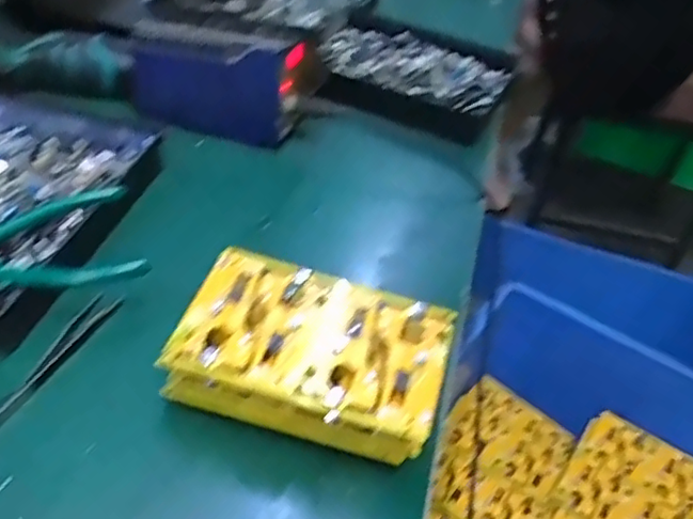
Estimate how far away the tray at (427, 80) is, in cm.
73.4
